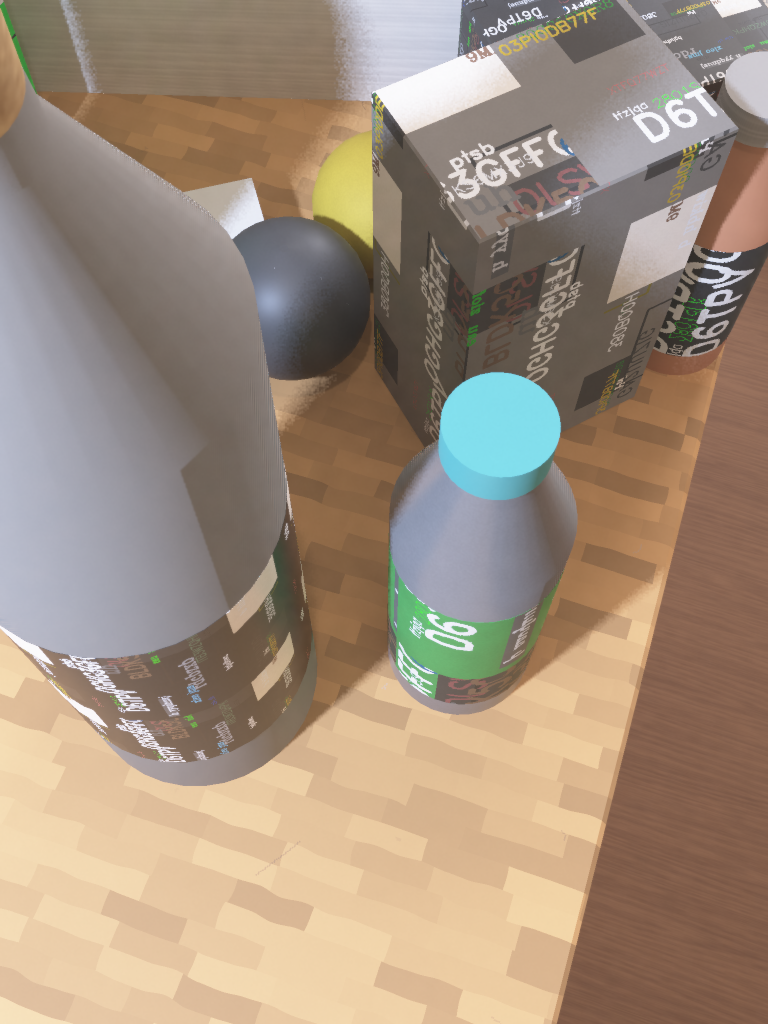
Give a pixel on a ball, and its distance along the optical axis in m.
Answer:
(305,294), 0.441 m

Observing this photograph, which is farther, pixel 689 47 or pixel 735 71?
pixel 689 47

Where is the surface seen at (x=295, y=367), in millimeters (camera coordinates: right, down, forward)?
(-36, -58, 459)

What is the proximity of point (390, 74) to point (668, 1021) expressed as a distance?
1.00 meters

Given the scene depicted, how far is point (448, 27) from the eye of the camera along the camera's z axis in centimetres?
52.0

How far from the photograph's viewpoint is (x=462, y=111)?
0.35 meters

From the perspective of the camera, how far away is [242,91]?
560 millimetres

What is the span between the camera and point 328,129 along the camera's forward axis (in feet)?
1.82

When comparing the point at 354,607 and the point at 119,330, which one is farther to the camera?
the point at 354,607

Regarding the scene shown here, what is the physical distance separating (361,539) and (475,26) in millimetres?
217

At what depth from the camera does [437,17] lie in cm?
51.6

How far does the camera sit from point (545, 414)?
0.29m

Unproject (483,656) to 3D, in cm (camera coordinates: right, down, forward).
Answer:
(3.2, 4.7, 36.8)

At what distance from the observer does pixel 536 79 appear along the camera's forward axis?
354 millimetres

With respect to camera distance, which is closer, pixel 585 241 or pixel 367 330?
pixel 585 241

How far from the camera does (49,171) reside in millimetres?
181

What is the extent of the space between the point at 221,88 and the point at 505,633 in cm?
34.2

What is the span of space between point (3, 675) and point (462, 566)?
0.705ft

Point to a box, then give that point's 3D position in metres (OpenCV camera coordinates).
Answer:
(538, 212), at (0.045, -0.087, 0.332)
